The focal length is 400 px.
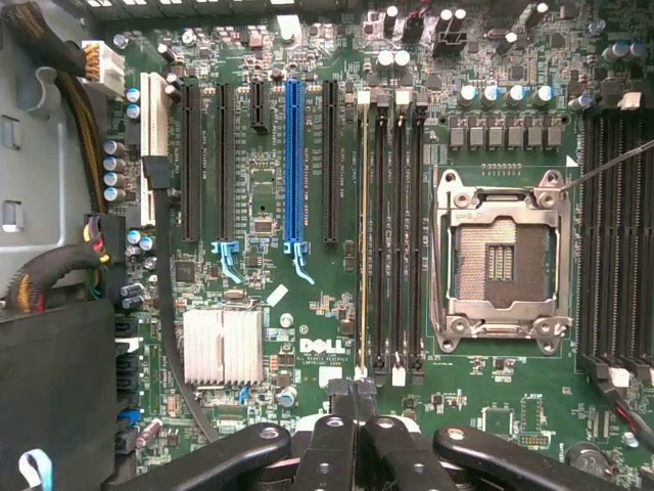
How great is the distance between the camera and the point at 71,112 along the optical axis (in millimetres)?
221

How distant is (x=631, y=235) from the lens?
21.9cm

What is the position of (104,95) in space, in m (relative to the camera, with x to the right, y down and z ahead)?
(-0.132, -0.093, 0.238)

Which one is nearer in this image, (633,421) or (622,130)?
(633,421)

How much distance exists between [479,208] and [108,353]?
8.53 inches

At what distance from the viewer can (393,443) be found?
3.83 inches

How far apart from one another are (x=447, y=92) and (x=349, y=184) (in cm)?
7.5

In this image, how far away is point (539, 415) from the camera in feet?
0.746

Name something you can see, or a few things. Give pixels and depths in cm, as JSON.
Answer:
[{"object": "thin board", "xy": [363, 236], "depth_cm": 22.5}, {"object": "motherboard", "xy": [266, 195], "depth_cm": 23.5}, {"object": "open processor socket", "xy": [502, 260], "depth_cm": 22.5}]

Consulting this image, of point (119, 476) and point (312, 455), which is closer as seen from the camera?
point (312, 455)

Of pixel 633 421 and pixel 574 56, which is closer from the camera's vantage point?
pixel 633 421

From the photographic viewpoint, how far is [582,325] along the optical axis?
0.220 metres

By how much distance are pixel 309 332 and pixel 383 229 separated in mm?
74

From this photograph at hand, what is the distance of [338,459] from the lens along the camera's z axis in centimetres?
8.9

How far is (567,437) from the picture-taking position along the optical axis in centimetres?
22.7

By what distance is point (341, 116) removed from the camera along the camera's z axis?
0.751ft

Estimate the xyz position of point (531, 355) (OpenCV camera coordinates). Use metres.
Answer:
(0.117, 0.059, 0.226)

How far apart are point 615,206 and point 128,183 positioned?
10.97 inches
